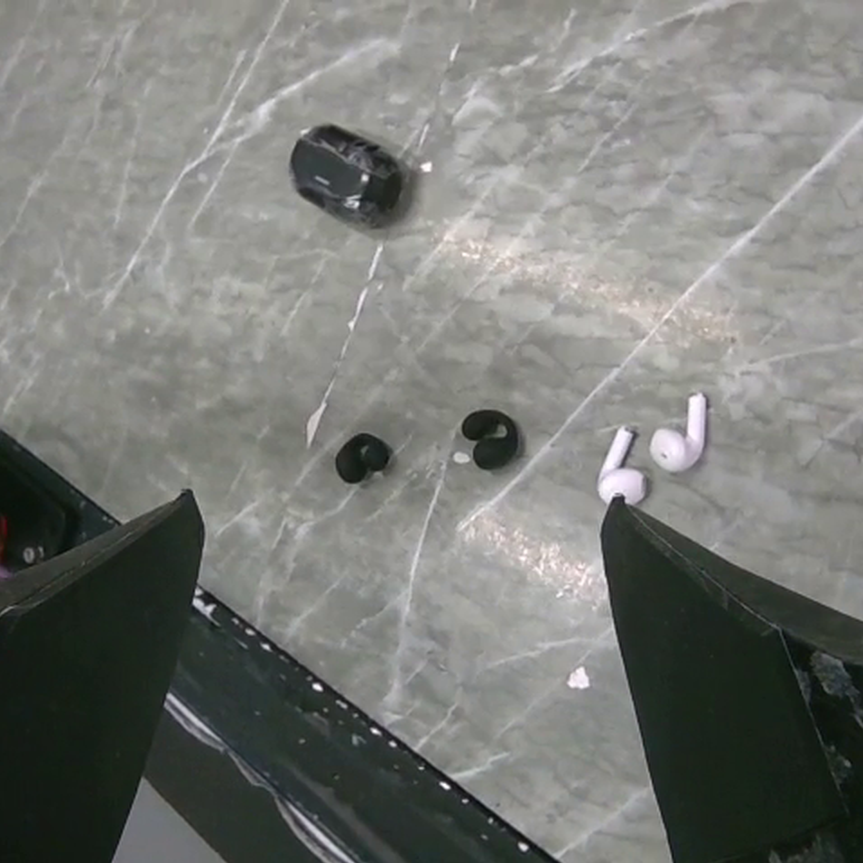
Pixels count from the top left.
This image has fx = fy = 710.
the small white earbud @ x=674, y=452 from gripper fingertips = 157 mm
